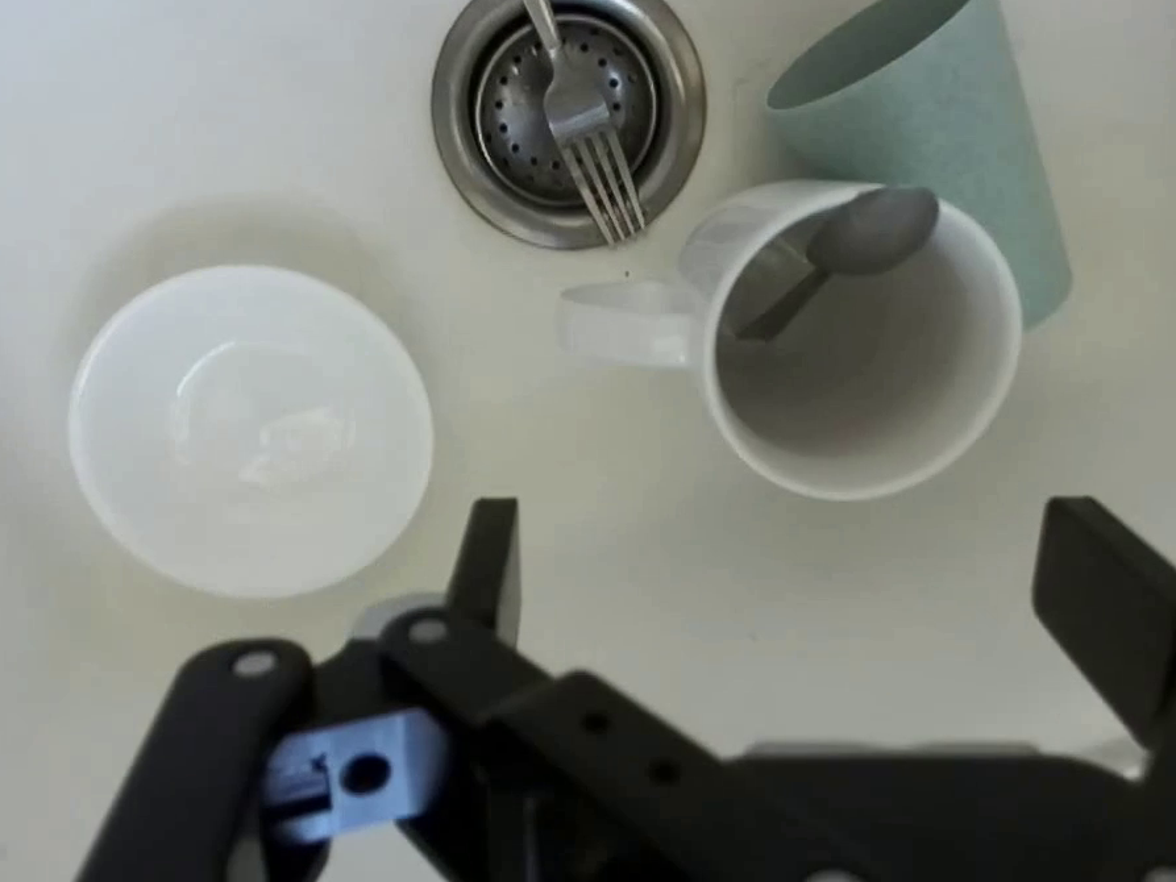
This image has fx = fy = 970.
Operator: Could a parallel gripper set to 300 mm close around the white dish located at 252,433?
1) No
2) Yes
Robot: 2
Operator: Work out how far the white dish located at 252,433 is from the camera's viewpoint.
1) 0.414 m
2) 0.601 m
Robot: 1
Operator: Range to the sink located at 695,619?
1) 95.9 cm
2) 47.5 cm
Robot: 2
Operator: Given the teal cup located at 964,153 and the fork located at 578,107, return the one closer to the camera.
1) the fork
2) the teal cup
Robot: 2
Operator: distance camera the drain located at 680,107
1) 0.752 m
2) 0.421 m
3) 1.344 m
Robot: 2
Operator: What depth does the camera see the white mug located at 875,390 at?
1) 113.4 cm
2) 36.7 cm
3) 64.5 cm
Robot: 2
